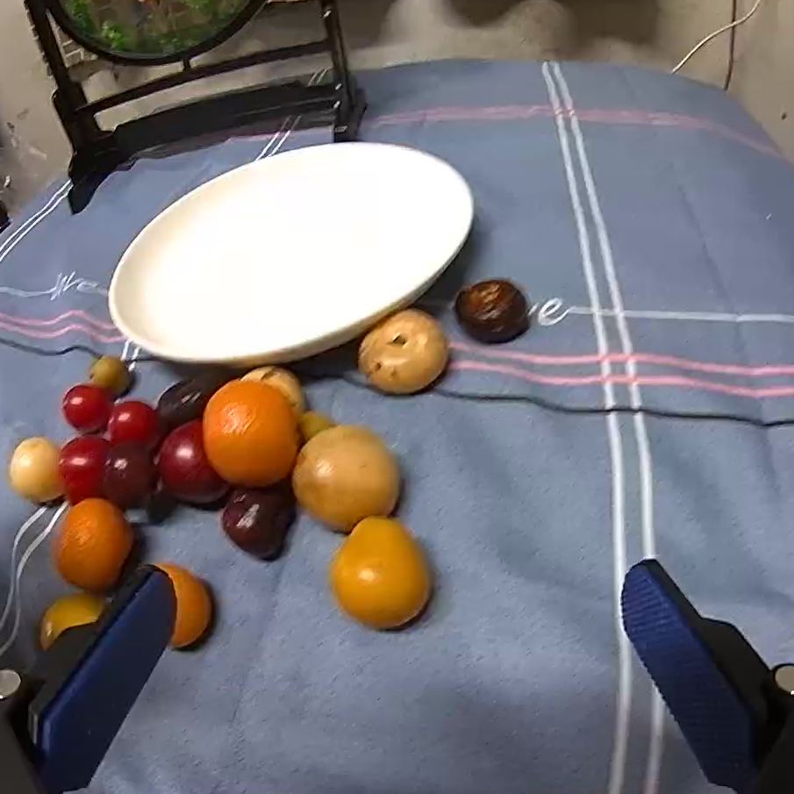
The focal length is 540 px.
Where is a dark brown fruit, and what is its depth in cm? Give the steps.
Pixel: (492, 309)
Edges: (460, 322), (527, 300)
Size in pixels = √((527 − 460)² + (322 − 300)²) = 71 px
Real size ≈ 4.0 cm
Distance from the camera = focal length × real size ÷ size in pixels = 540 × 4.0 ÷ 71 = 30.4 cm
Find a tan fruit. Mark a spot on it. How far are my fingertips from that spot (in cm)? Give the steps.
Where the fingertips would meet: at (405, 562), depth ≈ 12.9 cm
Tan fruit: at (346, 479), depth ≈ 21.9 cm
Ahead = object depth − fingertip depth = 21.9 − 12.9 = 9.0 cm
Right of the fingertips ≈ -2.3 cm
Down from the fingertips ≈ -1.0 cm
Total distance = √(ahead² + right² + down²) = √(9.0² + (-2.3)² + (-1.0)²) = 9.3 cm
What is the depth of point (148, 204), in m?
0.474
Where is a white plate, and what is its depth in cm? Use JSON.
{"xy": [292, 250], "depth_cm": 37.2}
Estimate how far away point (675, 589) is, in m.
0.091
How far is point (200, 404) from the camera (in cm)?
26.2
